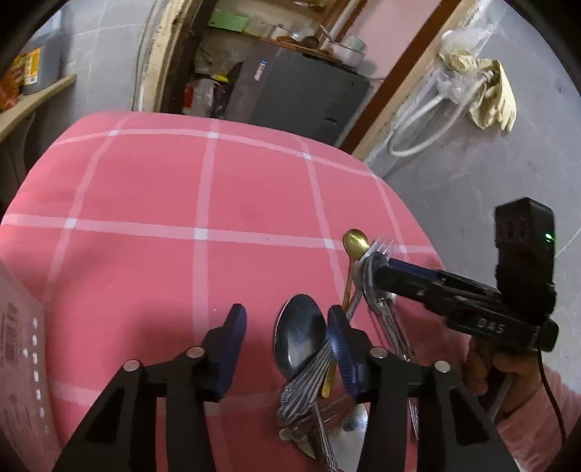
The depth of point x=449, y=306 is 10cm.
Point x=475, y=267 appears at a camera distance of 46cm.
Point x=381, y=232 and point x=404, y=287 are 9cm apart.
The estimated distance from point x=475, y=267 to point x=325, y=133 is 90cm.
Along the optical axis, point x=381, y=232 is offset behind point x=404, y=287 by 7cm.
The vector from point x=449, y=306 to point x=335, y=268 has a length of 9cm.
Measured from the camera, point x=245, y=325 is 11cm away.
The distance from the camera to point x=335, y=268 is 17cm.
